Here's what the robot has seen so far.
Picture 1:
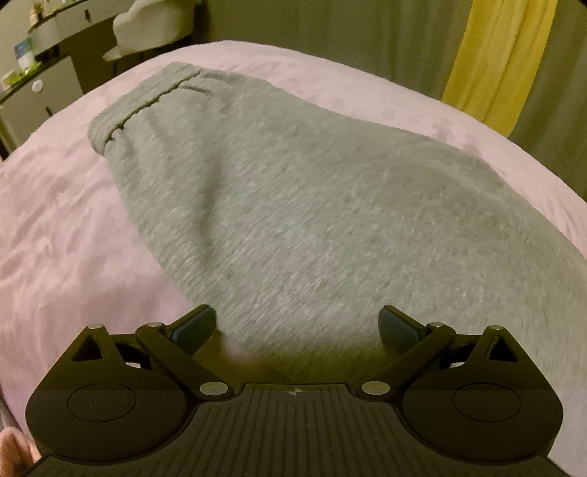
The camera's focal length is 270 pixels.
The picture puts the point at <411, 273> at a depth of 18 centimetres.
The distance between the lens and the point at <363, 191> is 20 centimetres.
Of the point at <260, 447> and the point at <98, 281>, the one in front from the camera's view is the point at <260, 447>.
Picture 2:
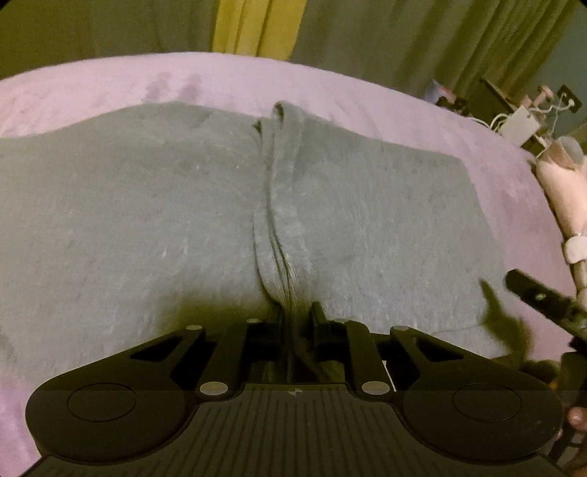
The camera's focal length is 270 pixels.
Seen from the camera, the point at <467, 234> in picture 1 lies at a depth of 18 centimetres.
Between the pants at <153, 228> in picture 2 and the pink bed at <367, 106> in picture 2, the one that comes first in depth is the pants.
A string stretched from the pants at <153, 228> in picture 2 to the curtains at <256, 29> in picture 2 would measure 104 centimetres.
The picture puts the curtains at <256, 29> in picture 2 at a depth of 82 centimetres.
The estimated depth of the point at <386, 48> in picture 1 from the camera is 86 centimetres.
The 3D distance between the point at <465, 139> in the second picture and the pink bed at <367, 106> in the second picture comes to 23 centimetres.
